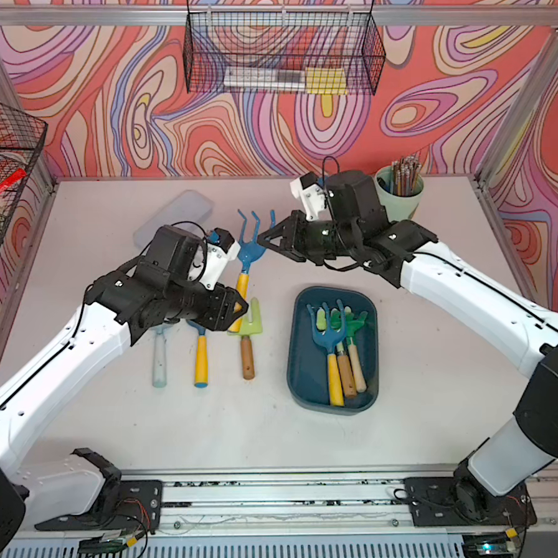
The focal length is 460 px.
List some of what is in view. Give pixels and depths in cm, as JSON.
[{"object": "teal storage box", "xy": [307, 381], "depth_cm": 87.0}, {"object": "yellow eraser in basket", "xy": [334, 76], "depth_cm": 92.7}, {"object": "blue tool yellow handle", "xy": [329, 338], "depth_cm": 92.6}, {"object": "pencils in cup", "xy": [405, 170], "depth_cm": 99.5}]
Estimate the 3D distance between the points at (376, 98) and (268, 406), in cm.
75.2
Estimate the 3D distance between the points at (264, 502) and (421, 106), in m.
0.92
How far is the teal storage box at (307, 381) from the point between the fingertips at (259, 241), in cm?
29.7
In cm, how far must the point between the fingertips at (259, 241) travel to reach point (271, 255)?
4.1
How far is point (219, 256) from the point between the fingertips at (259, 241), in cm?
10.4
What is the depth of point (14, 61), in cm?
99.9
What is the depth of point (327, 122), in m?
1.15
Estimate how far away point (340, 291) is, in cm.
94.8
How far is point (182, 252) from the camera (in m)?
0.61
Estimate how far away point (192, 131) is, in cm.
115.9
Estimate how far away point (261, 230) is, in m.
0.80
